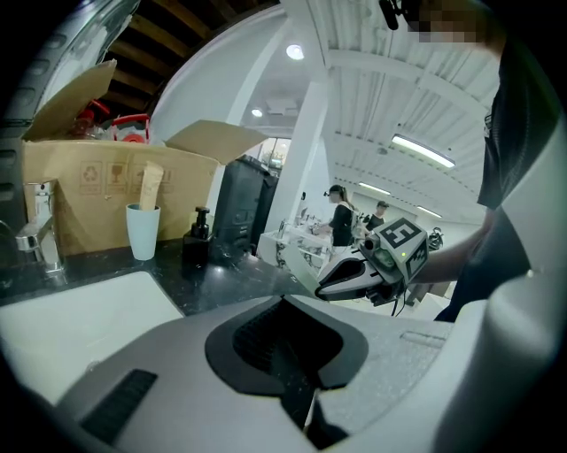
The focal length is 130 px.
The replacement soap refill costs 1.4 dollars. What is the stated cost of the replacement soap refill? The replacement soap refill costs 1.4 dollars.
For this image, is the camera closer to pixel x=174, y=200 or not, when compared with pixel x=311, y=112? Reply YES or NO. YES
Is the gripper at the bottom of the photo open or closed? Open
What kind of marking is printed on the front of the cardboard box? A row of packaging symbols
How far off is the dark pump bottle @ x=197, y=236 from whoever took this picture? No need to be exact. I'd estimate 0.3 metres.
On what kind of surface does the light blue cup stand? A dark, glossy countertop
